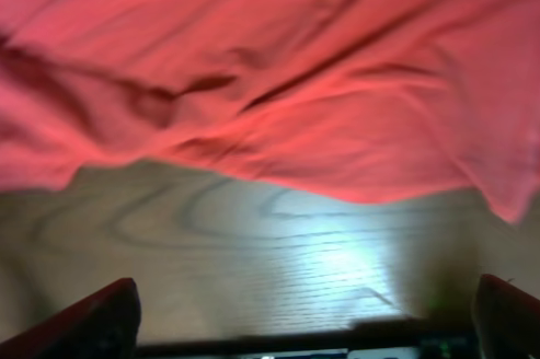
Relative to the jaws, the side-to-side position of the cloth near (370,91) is 6.0 cm to the right.
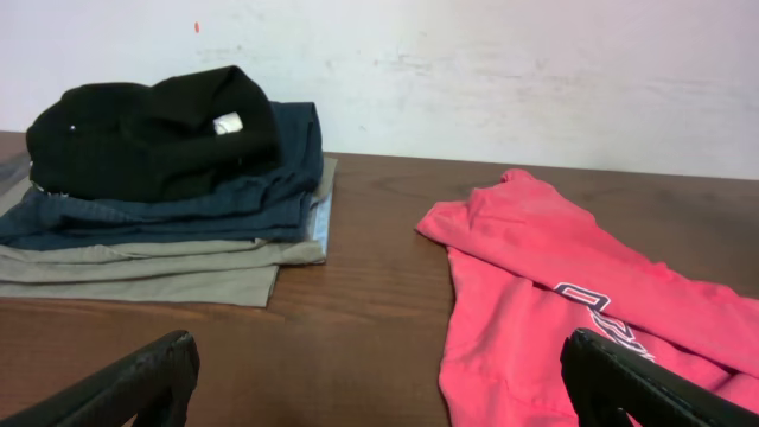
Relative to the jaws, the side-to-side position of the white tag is 16.8 cm to the left.
